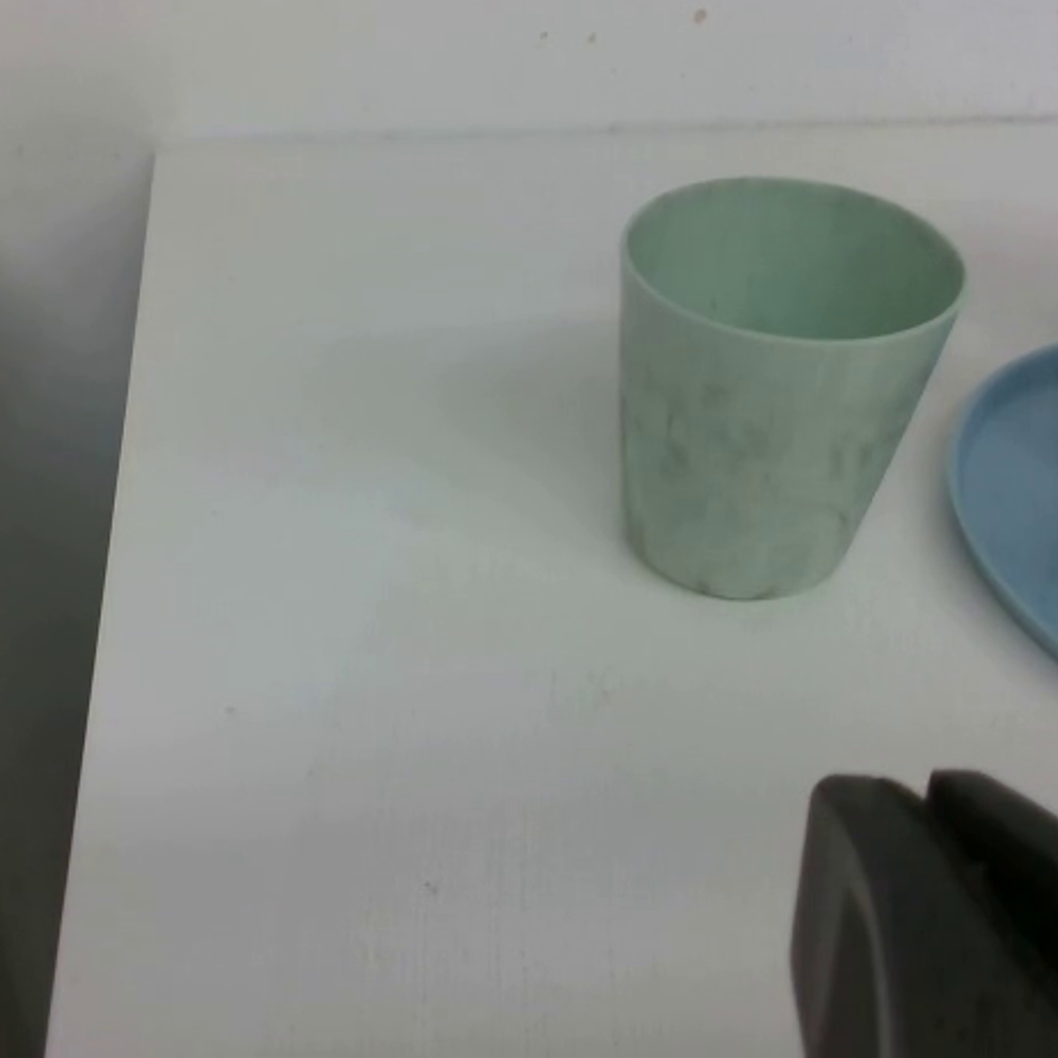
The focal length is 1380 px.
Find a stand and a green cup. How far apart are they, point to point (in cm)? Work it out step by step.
Stand: pixel (1017, 511), depth ~ 39.8 cm
Green cup: pixel (782, 385), depth ~ 31.0 cm
Offset across the image ~ 9.7 cm
Depth offset = 39.8 - 31.0 = 8.8 cm
Straight-line distance = sqrt(offset across the image**2 + depth offset**2) = sqrt(9.7**2 + 8.8**2) = 13.1 cm
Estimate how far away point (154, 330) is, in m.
0.49
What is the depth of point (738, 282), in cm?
37.8
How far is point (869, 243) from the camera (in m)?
0.36
